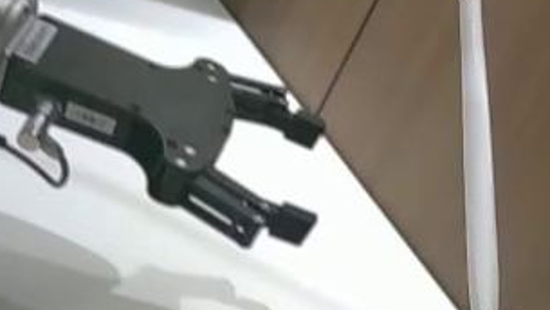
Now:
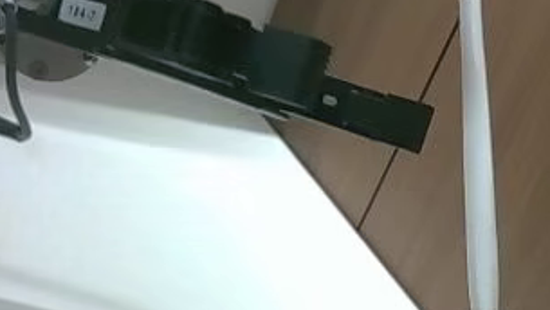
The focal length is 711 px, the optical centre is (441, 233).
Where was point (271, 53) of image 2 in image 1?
moved
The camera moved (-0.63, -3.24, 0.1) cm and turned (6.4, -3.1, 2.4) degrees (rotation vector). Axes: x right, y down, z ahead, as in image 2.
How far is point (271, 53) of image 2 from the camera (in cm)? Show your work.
Same point in image 1: it moved, so can't triangulate
Estimated depth ≈ 25.1 cm
